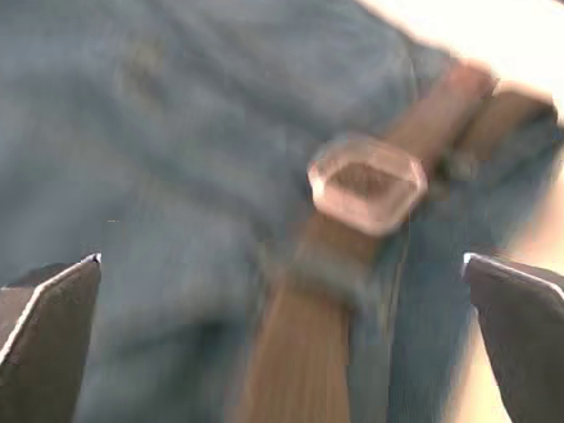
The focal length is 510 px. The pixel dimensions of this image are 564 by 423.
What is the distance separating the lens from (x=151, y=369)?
15.6 centimetres

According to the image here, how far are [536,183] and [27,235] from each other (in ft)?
0.885

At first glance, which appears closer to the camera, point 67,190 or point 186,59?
point 67,190

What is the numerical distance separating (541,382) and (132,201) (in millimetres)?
165

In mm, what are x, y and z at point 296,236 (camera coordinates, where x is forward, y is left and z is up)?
(215, -6, -11)

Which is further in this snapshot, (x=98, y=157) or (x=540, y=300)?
(x=98, y=157)

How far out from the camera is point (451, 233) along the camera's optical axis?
25.2cm

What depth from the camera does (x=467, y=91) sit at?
0.321 m

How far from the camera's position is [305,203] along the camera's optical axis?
232 millimetres

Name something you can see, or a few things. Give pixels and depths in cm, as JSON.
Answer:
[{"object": "buckle", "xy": [367, 182], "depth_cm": 23.6}]

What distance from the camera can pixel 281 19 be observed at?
1.229ft

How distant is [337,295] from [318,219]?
0.121 ft

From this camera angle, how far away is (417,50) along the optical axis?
38.5cm

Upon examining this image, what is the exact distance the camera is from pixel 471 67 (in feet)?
1.129

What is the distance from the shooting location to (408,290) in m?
0.220

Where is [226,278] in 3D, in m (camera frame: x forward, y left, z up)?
(0.189, 0.021, -0.026)

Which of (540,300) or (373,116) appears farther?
(373,116)
